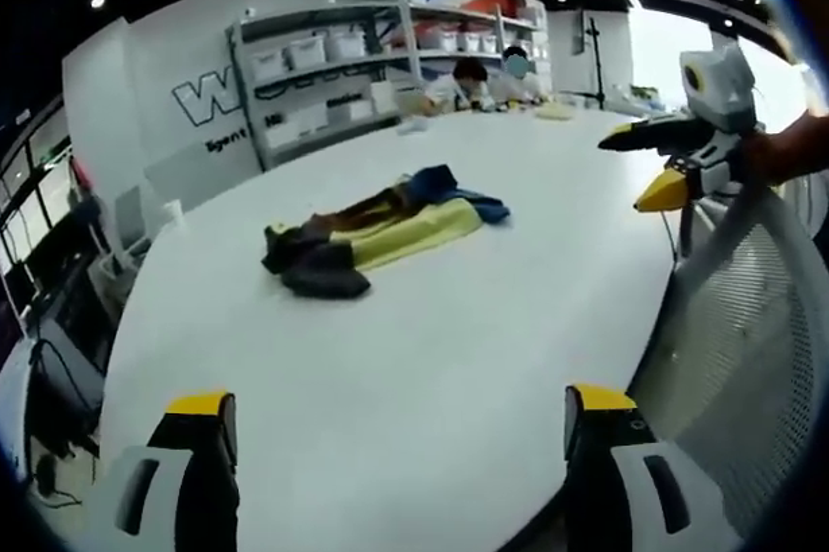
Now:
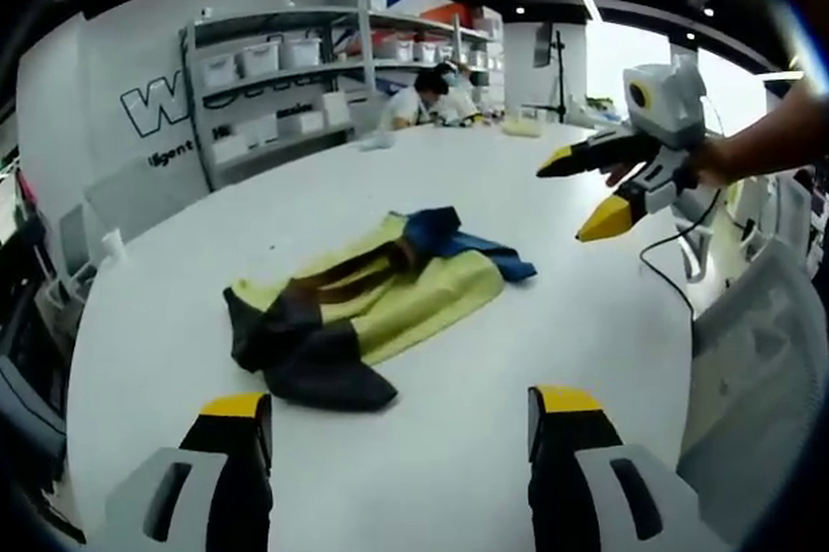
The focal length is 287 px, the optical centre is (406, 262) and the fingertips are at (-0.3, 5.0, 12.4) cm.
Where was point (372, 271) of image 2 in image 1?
[376, 210]
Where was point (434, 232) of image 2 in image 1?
[429, 185]
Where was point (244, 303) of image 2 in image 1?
[277, 233]
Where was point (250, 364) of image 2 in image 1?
[273, 266]
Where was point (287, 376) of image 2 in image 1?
[295, 273]
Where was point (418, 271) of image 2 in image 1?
[413, 212]
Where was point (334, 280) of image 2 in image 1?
[348, 217]
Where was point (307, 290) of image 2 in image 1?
[324, 221]
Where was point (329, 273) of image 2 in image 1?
[344, 213]
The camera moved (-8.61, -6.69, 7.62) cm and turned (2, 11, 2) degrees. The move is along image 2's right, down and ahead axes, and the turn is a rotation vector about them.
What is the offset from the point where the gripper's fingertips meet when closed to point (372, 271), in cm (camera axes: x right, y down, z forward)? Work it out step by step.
Match in image 1: (376, 210)
Lens distortion: small
Without the rotation = (376, 210) rotated by (-2, -11, -2) degrees = (317, 221)
Disparity in x = 317 − 372 = -55 px
Pixels from centre = 317 − 406 = -89 px
Depth = (focal length × move right − pixels from centre × move ahead) ÷ disparity = (287 × (-8.61) − (-89) × 7.62) ÷ (-55) = (-2471.07 − (-678.18)) ÷ (-55) = -1792.89 ÷ (-55) = 32.6 cm
Right of the camera = (x − centre x) × depth ÷ focal length = (372 − 406) × 32.6 ÷ 287 = -3.9 cm
Down from the camera = (y − centre y) × depth ÷ focal length = (271 − 262) × 32.6 ÷ 287 = 1.0 cm
From the fingertips = (right, down, depth) − fingertips = (-3.9, 1.0, 32.6) − (-0.3, 5.0, 12.4) = (-3.6, -4.0, 20.2) cm
Would the fingertips close on that exact spot? no
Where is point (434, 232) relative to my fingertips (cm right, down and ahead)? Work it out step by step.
Match in image 1: (429, 185)
Lens distortion: small
Without the rotation = (429, 185) rotated by (-2, -11, -2) degrees = (371, 196)
Disparity in x = 371 − 434 = -63 px
Pixels from centre = 371 − 406 = -35 px
Depth = (focal length × move right − pixels from centre × move ahead) ÷ disparity = (287 × (-8.61) − (-35) × 7.62) ÷ (-63) = (-2471.07 − (-266.7)) ÷ (-63) = -2204.37 ÷ (-63) = 35.0 cm
Right of the camera = (x − centre x) × depth ÷ focal length = (434 − 406) × 35.0 ÷ 287 = 3.4 cm
Down from the camera = (y − centre y) × depth ÷ focal length = (232 − 262) × 35.0 ÷ 287 = -3.7 cm
From the fingertips = (right, down, depth) − fingertips = (3.4, -3.7, 35.0) − (-0.3, 5.0, 12.4) = (3.7, -8.7, 22.6) cm
Would the fingertips close on that exact spot? no
